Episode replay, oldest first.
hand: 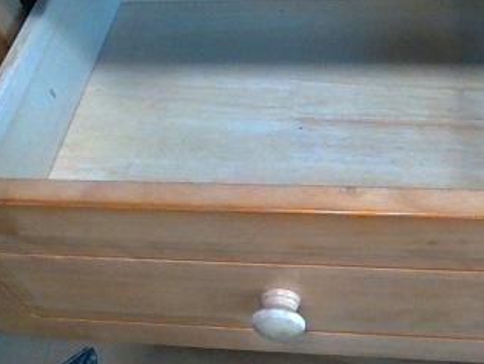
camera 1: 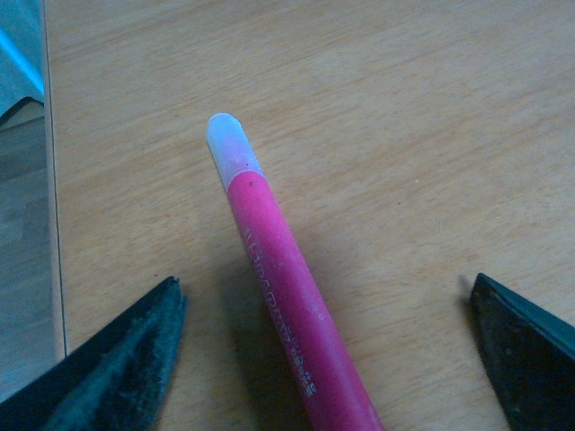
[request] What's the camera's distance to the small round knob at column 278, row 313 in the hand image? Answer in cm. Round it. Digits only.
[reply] 28
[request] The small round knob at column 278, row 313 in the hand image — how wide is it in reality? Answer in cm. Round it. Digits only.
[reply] 2
